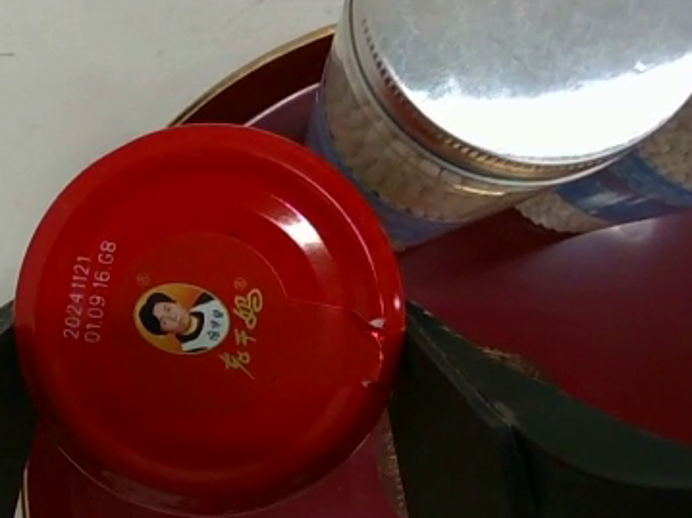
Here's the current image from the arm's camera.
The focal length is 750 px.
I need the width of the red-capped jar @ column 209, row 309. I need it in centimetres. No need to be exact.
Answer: ~7 cm.
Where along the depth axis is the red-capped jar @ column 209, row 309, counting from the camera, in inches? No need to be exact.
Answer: ~5 in.
